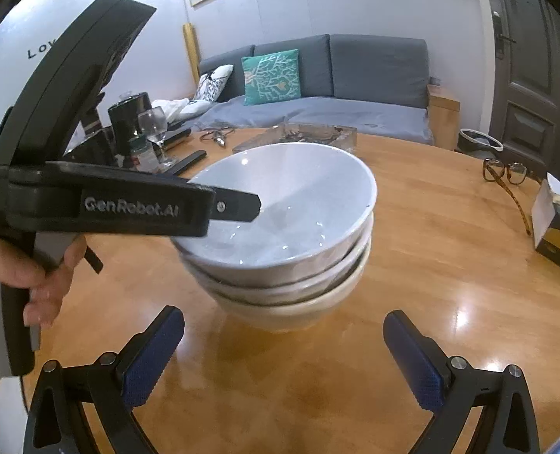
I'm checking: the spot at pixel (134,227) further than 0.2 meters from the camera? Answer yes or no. No
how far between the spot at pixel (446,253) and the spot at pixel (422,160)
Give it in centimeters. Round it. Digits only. 23
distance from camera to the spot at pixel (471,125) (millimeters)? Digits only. 1070
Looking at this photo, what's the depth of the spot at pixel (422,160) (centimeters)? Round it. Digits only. 35
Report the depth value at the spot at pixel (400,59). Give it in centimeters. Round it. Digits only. 100
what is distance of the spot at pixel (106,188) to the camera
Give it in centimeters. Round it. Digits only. 6
